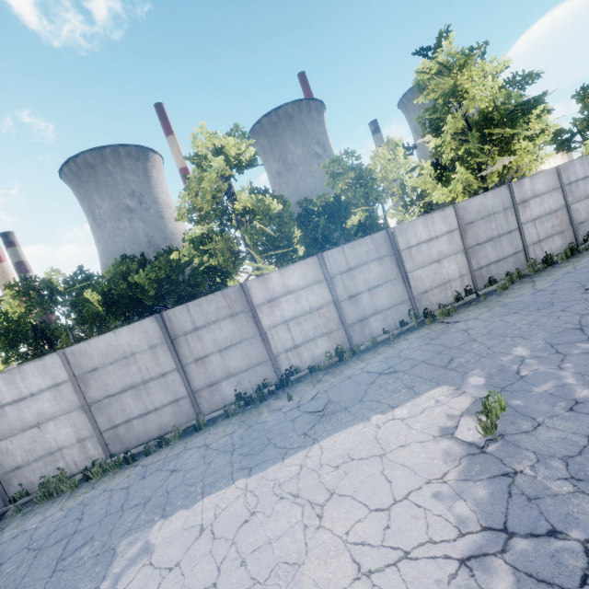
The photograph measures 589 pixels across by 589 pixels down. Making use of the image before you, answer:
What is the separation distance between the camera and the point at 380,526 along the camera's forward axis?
156 inches

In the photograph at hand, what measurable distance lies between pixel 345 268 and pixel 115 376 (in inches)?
331

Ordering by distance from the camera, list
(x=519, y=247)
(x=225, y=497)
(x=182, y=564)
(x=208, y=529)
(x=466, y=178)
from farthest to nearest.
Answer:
(x=466, y=178) > (x=519, y=247) > (x=225, y=497) > (x=208, y=529) > (x=182, y=564)

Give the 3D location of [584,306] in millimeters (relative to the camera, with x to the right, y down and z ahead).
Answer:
(7706, 305, 7816)

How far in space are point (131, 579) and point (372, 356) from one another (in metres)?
7.58

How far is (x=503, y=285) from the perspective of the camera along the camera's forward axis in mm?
11180

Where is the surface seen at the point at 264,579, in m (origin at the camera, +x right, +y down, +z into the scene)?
(-0.39, 3.73, 3.85)

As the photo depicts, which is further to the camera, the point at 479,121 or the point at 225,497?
the point at 479,121

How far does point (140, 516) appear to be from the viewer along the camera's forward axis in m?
6.00

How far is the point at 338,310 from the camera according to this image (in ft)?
35.4

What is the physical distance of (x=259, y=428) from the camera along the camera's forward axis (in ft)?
25.5

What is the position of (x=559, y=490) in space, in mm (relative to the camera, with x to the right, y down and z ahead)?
(3232, 2400, 3598)

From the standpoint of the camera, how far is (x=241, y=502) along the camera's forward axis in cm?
537

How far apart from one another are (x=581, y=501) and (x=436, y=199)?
15689mm

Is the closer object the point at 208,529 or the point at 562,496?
the point at 562,496

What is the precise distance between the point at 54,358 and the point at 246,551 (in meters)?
8.08

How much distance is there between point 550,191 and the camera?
12867 millimetres

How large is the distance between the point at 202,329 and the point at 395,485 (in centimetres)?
730

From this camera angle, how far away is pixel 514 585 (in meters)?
2.90

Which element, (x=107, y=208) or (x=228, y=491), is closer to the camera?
(x=228, y=491)

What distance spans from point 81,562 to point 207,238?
9923 mm

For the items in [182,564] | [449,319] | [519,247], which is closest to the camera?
[182,564]

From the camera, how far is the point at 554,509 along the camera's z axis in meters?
3.42
